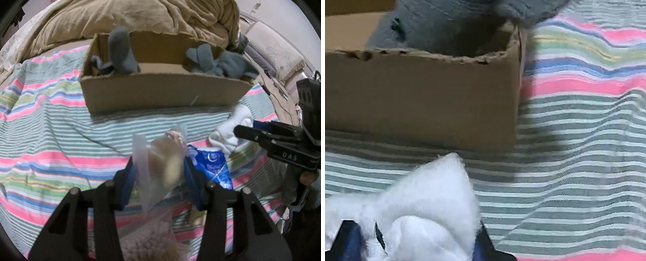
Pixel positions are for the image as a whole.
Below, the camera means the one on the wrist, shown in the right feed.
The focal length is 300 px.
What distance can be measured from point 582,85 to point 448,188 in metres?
0.096

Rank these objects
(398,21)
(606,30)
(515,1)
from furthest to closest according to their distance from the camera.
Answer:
(606,30), (398,21), (515,1)

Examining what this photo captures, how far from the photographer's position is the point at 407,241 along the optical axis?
0.097 m

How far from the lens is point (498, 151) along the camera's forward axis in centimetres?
14.3

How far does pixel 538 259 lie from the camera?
11.7cm

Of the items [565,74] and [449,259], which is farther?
[565,74]

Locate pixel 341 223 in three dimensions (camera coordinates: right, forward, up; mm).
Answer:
(-54, 102, -36)

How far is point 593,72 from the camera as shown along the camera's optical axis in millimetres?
167

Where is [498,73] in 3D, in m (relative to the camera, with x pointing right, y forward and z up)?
(0.004, 0.095, 0.018)

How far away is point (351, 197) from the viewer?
11.6 cm

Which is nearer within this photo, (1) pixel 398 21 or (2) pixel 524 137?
(1) pixel 398 21

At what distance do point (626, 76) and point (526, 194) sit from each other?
93 millimetres

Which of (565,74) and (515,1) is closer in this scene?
(515,1)

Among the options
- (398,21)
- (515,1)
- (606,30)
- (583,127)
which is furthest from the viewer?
(606,30)

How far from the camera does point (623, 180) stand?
131mm

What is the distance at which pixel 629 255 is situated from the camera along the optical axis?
0.391 ft

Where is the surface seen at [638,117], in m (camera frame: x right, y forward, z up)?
(0.083, 0.146, 0.008)

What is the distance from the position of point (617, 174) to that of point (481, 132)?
0.068 meters

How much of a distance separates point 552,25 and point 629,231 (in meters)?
0.139

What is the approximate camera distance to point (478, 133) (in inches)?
5.06

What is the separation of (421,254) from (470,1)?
9.3 cm

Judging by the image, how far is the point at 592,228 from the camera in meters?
0.122

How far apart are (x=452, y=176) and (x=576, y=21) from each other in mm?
170
